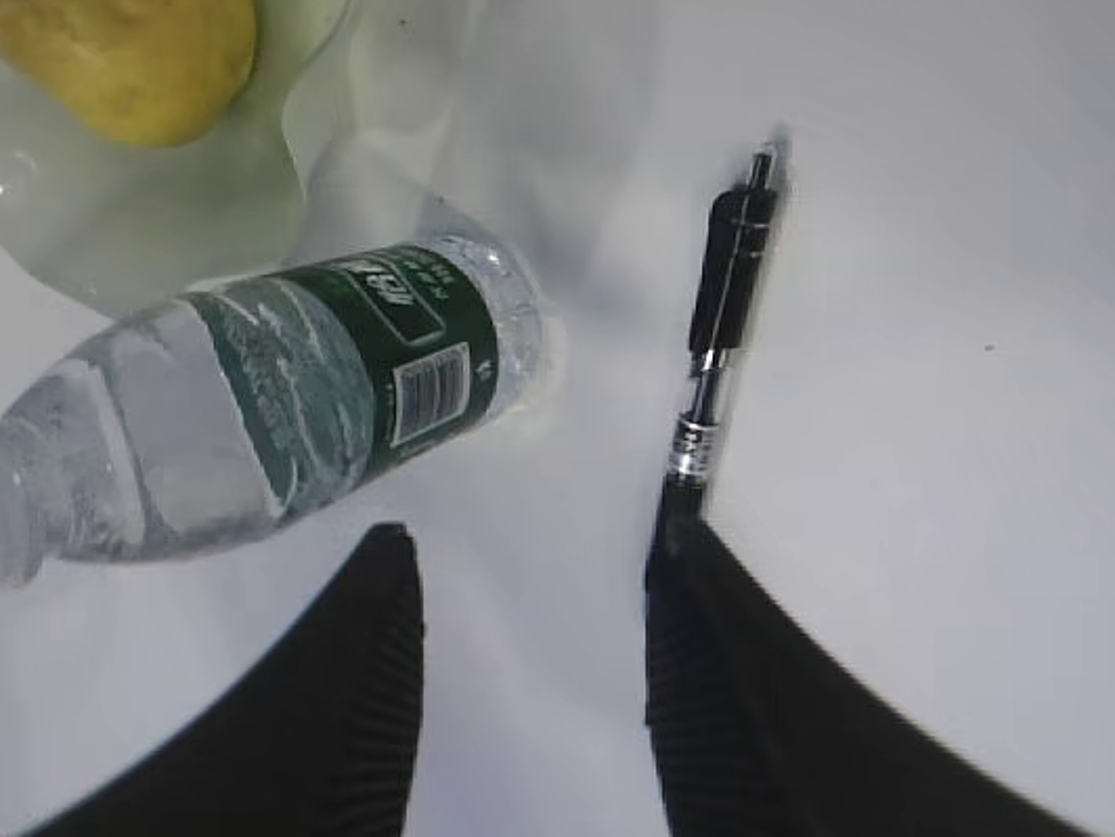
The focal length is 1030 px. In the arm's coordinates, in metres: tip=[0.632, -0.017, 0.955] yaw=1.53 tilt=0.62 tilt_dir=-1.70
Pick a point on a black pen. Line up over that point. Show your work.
Black pen: pixel (722, 322)
Going straight down, the gripper lands at: (910, 236)
Offset right in the image ≈ -0.042 m
Offset up in the image ≈ -0.029 m
Image right, in the arm's axes = (cos(yaw), sin(yaw)) = (cos(1.53), sin(1.53)) = (0.041, 0.999)
Image up, in the arm's axes = (-sin(yaw), cos(yaw)) = (-0.999, 0.041)
Move = offset right * image right + offset up * image up = -0.042 * (0.041, 0.999) + (-0.029) * (-0.999, 0.041) = (0.027, -0.043) m
Target = tip + move = (0.632, -0.017) + (0.027, -0.043) = (0.659, -0.060) m
Distance to move = sqrt(0.027^2 + (-0.043)^2) = 0.051 m
Lined up before moving (within 0.02 m)? 0.051 >= 0.02, so no
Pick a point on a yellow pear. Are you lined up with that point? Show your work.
Yellow pear: pixel (103, 19)
Going straight down, the gripper lands at: (910, 236)
Offset right in the image ≈ -0.223 m
Offset up in the image ≈ 0.042 m
Image right, in the arm's axes = (cos(yaw), sin(yaw)) = (cos(1.53), sin(1.53)) = (0.041, 0.999)
Image up, in the arm's axes = (-sin(yaw), cos(yaw)) = (-0.999, 0.041)
Move = offset right * image right + offset up * image up = -0.223 * (0.041, 0.999) + 0.042 * (-0.999, 0.041) = (-0.051, -0.221) m
Target = tip + move = (0.632, -0.017) + (-0.051, -0.221) = (0.581, -0.238) m
Distance to move = sqrt((-0.051)^2 + (-0.221)^2) = 0.227 m
Lined up (within 0.02 m)? 0.227 >= 0.02, so no
